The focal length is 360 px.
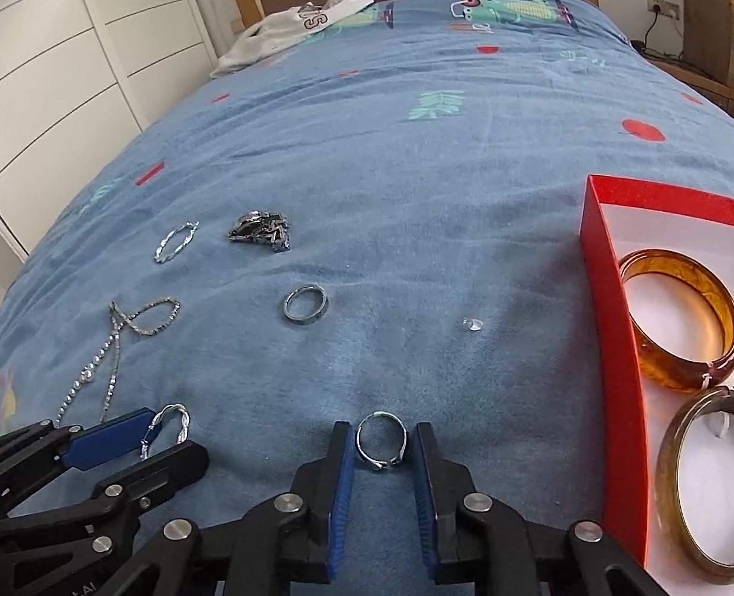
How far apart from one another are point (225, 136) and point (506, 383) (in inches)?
16.71

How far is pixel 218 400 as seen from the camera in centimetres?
14.2

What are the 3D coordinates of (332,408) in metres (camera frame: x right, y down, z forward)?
(-0.013, 0.040, 0.127)

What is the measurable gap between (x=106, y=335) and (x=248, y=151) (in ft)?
0.689

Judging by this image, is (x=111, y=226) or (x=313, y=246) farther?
(x=111, y=226)

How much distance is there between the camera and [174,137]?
0.516 metres

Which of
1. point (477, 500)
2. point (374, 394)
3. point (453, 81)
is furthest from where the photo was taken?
point (453, 81)

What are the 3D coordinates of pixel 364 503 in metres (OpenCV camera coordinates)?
(-0.001, 0.064, 0.101)

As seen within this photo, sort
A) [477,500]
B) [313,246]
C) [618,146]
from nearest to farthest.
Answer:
[477,500]
[313,246]
[618,146]

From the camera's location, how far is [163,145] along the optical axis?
1.654 ft

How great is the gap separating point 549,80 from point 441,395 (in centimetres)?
43.0

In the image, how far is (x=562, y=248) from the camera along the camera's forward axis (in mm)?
154

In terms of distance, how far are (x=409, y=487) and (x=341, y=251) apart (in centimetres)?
12.0

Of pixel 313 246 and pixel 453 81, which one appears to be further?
pixel 453 81

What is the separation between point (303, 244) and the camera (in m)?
0.197

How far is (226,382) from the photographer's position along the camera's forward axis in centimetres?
14.8

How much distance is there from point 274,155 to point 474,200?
19.1cm

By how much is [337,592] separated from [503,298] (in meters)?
0.125

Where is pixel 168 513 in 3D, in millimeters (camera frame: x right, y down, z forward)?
(-83, 85, 113)

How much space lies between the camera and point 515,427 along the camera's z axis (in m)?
0.105

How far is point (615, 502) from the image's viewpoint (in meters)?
0.074

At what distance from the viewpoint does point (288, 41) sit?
993 millimetres

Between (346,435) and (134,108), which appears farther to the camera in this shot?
(134,108)
